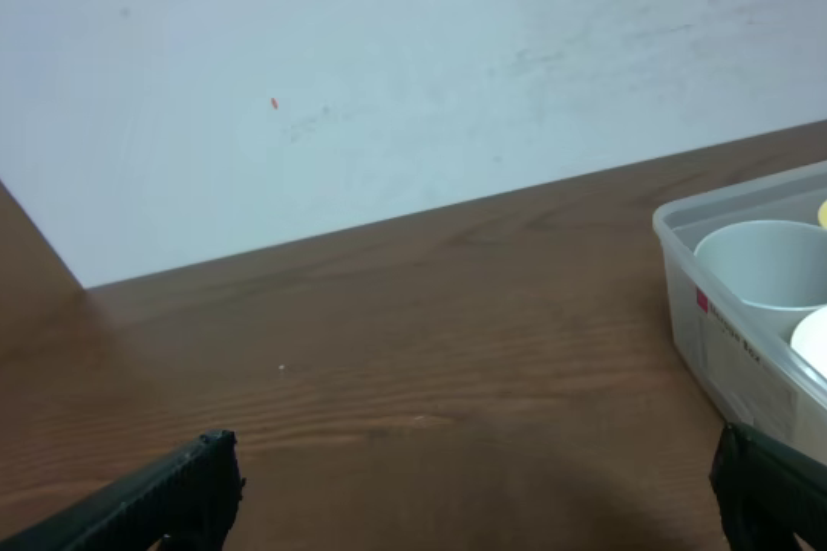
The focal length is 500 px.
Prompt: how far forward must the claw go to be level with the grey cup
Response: 6.7 inches

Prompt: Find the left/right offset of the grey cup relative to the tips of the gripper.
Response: 6.9 inches to the right

